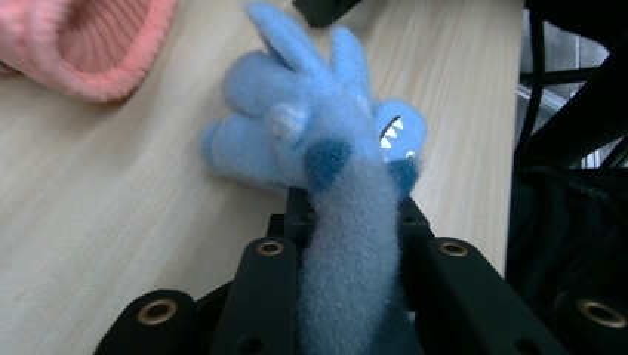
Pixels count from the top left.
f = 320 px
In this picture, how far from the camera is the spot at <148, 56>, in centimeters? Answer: 13.2 centimeters.
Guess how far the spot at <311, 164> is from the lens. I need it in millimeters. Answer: 87 millimeters.
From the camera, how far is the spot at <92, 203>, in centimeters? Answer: 11.5 centimeters.
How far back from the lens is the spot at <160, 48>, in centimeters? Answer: 14.0 centimeters.
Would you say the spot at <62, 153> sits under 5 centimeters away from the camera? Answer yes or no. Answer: No.
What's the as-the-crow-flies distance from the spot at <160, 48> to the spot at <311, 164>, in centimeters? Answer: 10.1 centimeters.
